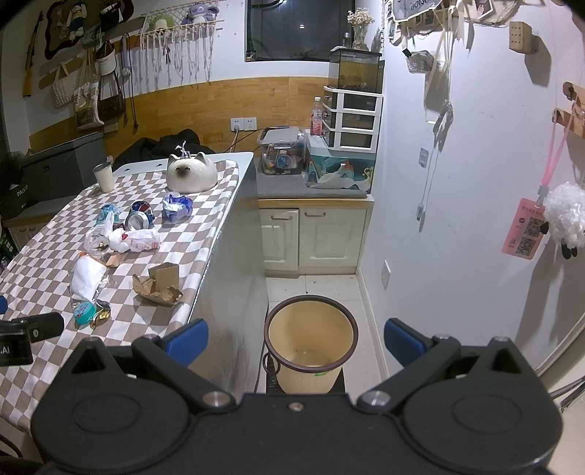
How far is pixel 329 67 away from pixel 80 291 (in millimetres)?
1404

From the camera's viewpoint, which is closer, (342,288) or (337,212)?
(337,212)

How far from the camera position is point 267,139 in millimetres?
1385

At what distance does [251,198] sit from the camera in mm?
1019

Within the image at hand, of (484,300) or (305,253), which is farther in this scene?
(305,253)

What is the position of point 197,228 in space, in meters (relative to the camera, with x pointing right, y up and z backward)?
(-0.243, 0.059, -0.618)

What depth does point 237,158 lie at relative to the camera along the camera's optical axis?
1049 mm

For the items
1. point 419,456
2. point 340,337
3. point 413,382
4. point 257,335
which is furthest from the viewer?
point 257,335

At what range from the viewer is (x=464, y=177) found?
1.766 ft

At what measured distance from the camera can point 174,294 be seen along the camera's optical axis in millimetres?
409

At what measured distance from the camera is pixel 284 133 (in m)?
1.442

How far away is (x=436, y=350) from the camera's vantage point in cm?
7.5

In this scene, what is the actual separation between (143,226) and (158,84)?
1411 mm

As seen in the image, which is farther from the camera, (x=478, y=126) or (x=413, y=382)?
(x=478, y=126)

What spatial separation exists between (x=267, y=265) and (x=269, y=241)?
0.167 m

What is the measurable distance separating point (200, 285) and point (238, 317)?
12.90 inches

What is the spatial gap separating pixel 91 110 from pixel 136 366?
6.931ft

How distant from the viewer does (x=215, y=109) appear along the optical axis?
1511 millimetres

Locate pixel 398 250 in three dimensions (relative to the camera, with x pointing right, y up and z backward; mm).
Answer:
(379, 11, -986)

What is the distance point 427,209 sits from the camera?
74.8 cm

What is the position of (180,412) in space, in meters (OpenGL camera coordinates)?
(-0.026, -0.034, -0.047)

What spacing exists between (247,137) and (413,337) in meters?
1.766

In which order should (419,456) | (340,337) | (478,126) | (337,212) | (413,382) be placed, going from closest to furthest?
1. (419,456)
2. (413,382)
3. (478,126)
4. (340,337)
5. (337,212)
